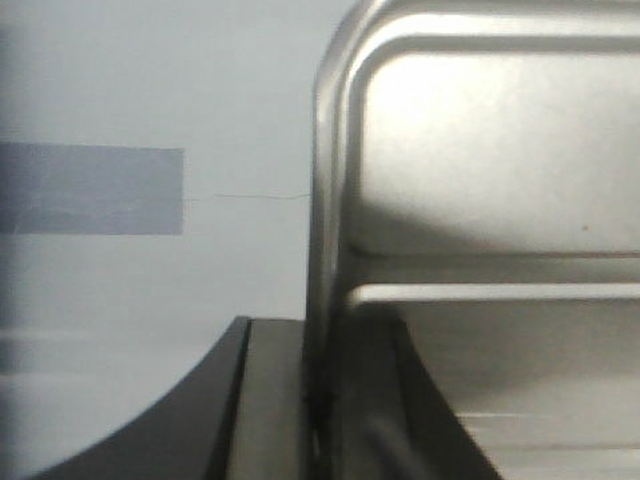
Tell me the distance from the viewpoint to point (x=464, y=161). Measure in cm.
12.4 centimetres
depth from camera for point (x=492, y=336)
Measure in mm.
134 millimetres
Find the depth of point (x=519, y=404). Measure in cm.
14.1 centimetres
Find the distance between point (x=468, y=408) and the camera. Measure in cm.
13.8 centimetres
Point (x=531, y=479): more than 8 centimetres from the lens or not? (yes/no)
Yes
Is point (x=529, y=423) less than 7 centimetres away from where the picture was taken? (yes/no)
No
